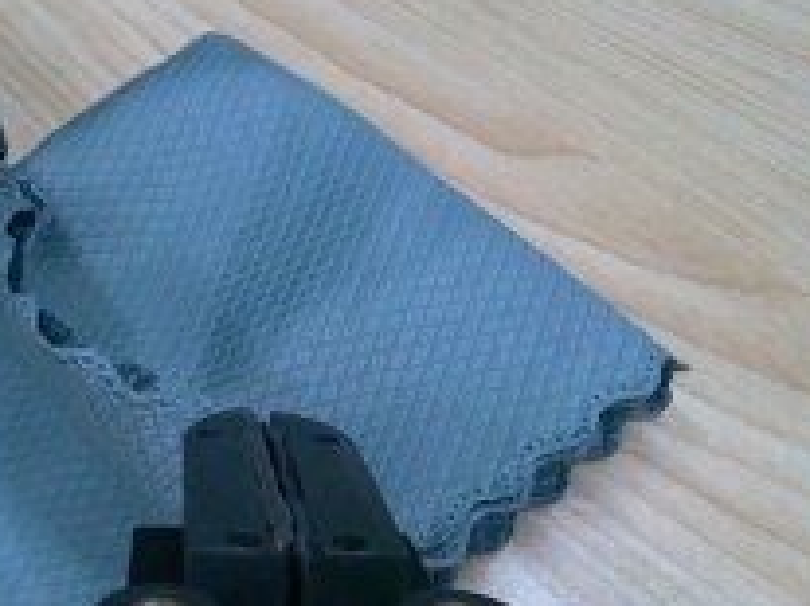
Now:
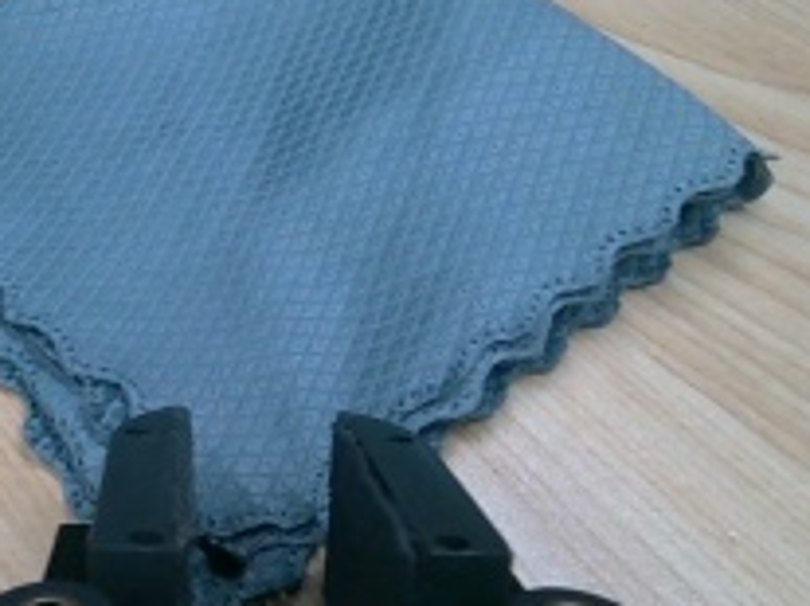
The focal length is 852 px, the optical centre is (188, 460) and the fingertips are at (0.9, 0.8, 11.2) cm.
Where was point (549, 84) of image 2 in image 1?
[474, 286]
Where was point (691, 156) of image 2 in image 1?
[611, 362]
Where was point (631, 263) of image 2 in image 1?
[550, 472]
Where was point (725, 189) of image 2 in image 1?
[641, 398]
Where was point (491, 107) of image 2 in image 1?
[417, 312]
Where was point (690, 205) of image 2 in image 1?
[606, 414]
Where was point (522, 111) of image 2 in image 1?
[446, 316]
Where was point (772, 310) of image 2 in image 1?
[669, 532]
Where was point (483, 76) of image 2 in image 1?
[410, 279]
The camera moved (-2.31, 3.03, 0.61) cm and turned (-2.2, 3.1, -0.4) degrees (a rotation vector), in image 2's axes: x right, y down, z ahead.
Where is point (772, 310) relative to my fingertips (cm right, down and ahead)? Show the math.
In image 1: (669, 532)
Lens distortion: small
Corrected for the turn = (669, 532) rotated by (2.2, -3.1, 0.4) degrees = (608, 501)
Disparity in y = 501 - 310 = 191 px
Pixels from centre = 501 - 460 = 41 px
Depth = (focal length × move down - pixels from centre × move ahead) / disparity = (852 × 3.03 - 41 × 0.61) / 191 = (2581.56 - 25.01) / 191 = 2556.55 / 191 = 13.4 cm
Right of the camera = (x - centre x) × depth / focal length = (772 - 188) × 13.4 / 852 = 9.2 cm
Down from the camera = (y - centre y) × depth / focal length = (310 - 460) × 13.4 / 852 = -2.4 cm
Offset = (right, down, depth) - fingertips = (9.2, -2.4, 13.4) - (0.9, 0.8, 11.2) = (8.3, -3.2, 2.2) cm
Between the fingers? no
